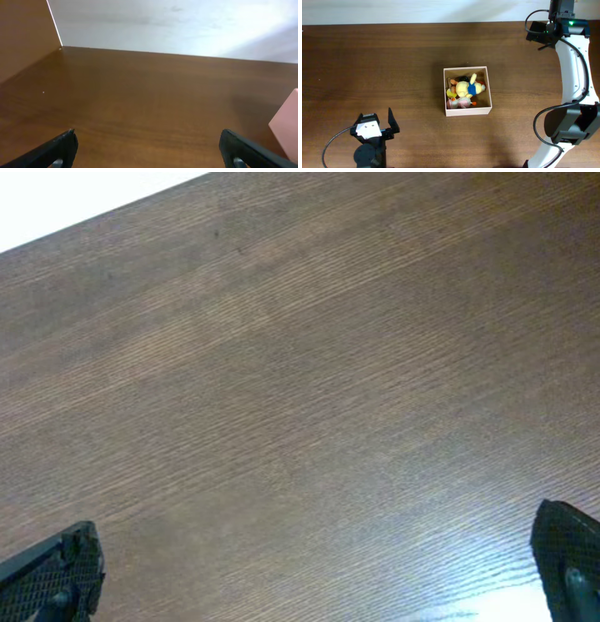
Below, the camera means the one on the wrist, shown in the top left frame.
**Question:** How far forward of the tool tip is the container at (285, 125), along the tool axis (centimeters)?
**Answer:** 14.7

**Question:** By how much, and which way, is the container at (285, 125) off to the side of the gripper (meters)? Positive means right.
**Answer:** 0.254

